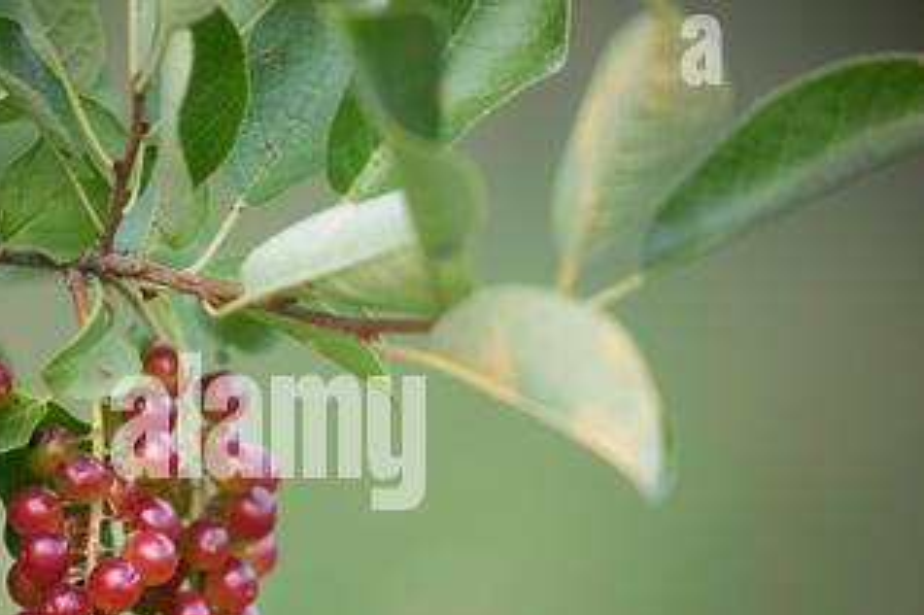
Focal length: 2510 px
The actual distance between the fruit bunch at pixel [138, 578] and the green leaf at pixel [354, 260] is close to 82 mm.
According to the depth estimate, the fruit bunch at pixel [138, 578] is 443 mm from the camera.
